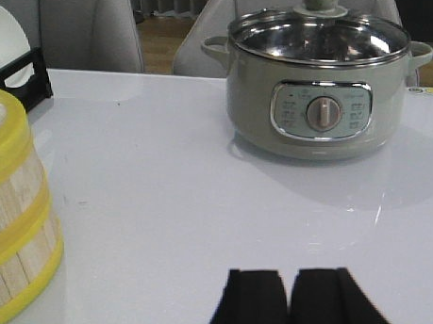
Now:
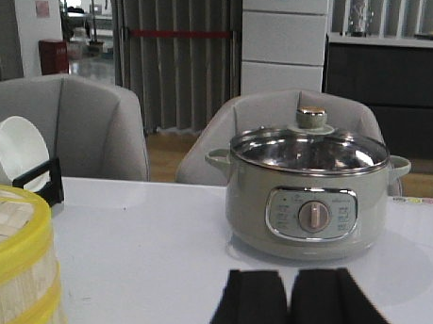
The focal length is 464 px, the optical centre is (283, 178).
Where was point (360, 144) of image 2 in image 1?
[377, 28]
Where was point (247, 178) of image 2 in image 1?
[248, 71]
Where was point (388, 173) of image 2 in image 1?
[407, 63]
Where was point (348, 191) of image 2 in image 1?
[362, 85]
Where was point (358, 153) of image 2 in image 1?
[373, 39]
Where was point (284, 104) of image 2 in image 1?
out of view
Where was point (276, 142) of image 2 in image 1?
[281, 27]
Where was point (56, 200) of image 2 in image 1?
[44, 95]
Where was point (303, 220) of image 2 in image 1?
[311, 118]
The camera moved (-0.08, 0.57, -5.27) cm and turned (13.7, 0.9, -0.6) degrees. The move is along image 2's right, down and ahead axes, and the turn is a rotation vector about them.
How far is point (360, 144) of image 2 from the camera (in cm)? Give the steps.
Match in image 1: (377, 28)
Lens distortion: small
With the camera's turn undone = (377, 28) rotated by (-13.7, -0.9, 0.6) degrees = (366, 145)
Shift in x = 366 − 360 = 6 px, too small to triangulate
Estimated depth ≈ 69.8 cm
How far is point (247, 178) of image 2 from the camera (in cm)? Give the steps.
Match in image 1: (248, 71)
Lens distortion: small
With the camera's turn undone = (248, 71) rotated by (-13.7, -0.9, 0.6) degrees = (242, 183)
Shift in x = 242 − 247 = -5 px, too small to triangulate
Estimated depth ≈ 61.9 cm
